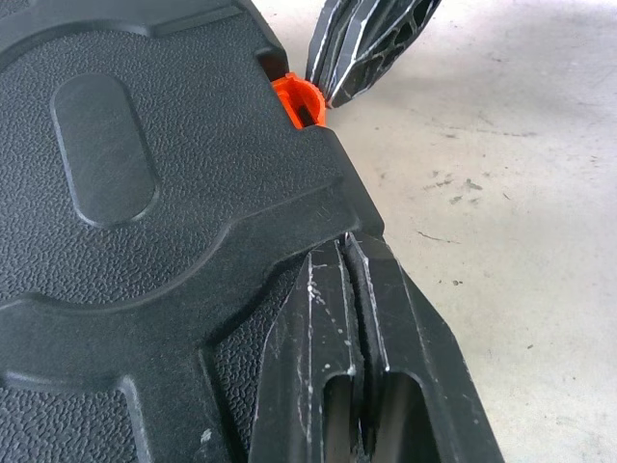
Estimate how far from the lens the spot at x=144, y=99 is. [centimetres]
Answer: 12.9
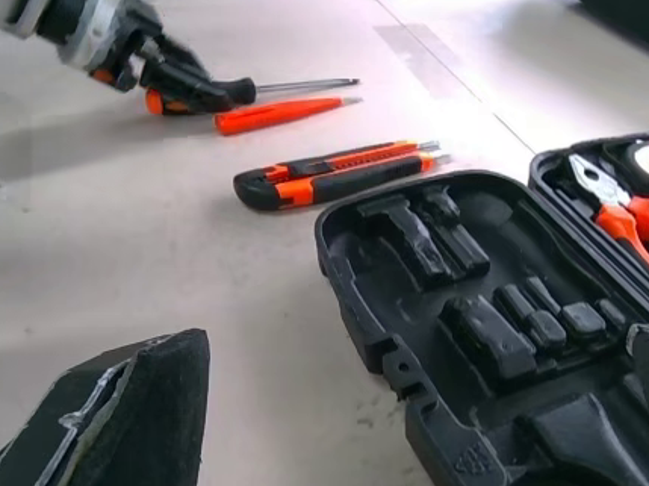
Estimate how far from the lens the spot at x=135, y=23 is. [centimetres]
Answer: 41.7
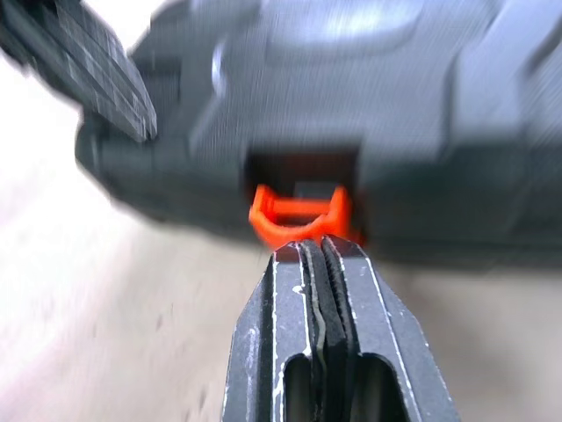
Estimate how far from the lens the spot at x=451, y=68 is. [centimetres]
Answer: 9.3
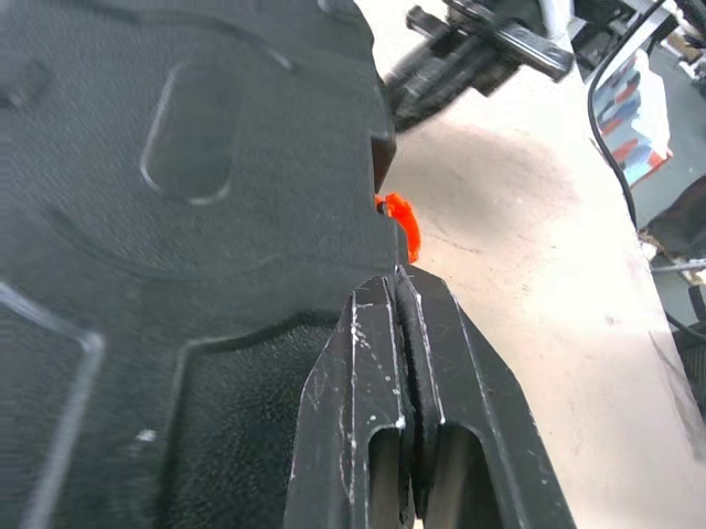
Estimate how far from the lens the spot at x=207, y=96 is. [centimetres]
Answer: 12.2
